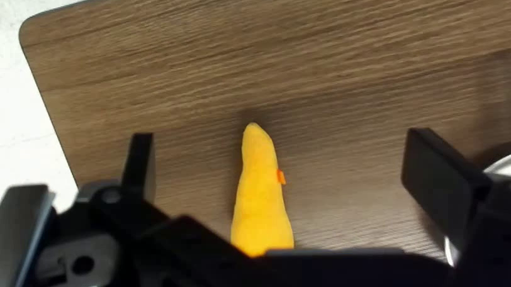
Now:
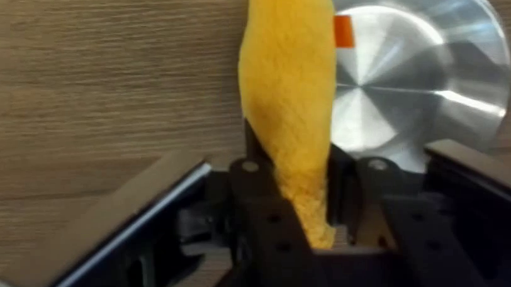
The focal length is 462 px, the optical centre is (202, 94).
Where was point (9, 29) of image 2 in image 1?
hidden
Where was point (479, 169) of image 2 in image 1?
on the gripper
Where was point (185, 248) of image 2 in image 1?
on the gripper
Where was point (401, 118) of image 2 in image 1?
out of view
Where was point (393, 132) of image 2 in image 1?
out of view
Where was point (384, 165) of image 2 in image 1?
on the gripper
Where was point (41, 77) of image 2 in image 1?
hidden
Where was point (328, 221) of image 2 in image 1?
on the gripper
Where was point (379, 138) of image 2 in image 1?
out of view
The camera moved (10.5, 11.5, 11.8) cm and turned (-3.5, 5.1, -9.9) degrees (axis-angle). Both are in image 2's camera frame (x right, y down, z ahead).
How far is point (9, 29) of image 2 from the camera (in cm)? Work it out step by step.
In image 1: hidden, so can't triangulate
Estimated depth ≈ 26.5 cm
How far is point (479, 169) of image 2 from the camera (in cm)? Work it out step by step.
In image 1: it moves with the camera, so can't triangulate
Estimated depth ≈ 11.4 cm
